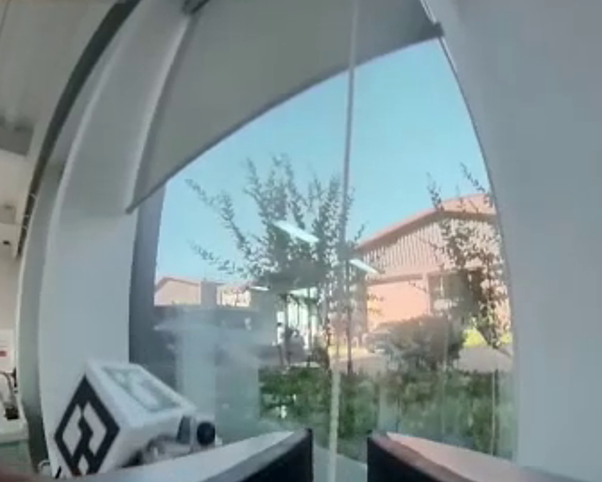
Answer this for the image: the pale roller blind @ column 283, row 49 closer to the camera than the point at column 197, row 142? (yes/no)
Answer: yes
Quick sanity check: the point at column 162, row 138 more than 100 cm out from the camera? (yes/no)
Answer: no
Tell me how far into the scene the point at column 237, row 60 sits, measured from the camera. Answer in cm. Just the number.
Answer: 57.1
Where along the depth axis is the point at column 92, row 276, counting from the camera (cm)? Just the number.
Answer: 59.1
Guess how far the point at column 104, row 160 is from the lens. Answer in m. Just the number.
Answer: 0.678
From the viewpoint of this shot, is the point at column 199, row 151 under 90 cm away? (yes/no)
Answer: yes
